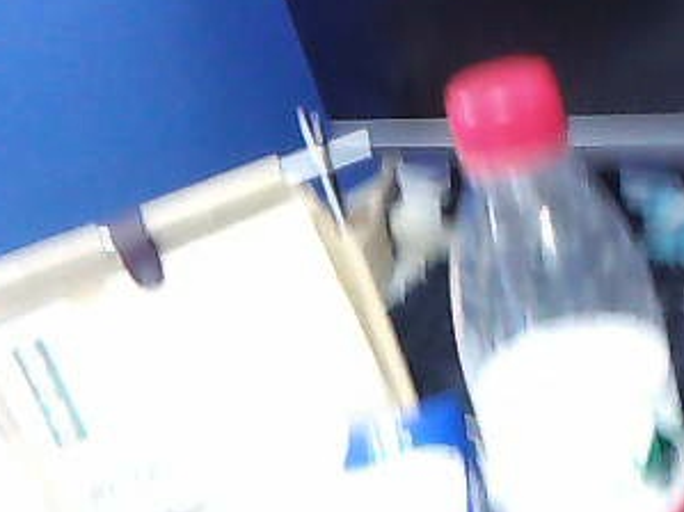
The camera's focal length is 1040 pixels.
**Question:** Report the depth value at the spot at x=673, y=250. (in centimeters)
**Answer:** 56 cm

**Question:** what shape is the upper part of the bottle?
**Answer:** it's rounded and narrows toward the cap.

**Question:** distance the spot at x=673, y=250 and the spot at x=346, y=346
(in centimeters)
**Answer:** 19 cm

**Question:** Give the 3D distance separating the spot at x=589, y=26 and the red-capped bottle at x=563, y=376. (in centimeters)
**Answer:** 19 cm

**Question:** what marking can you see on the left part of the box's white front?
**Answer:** there's a pair of slanted, dark teal lines close together.

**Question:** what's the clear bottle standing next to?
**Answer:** it's next to a pale box with a bright white front.

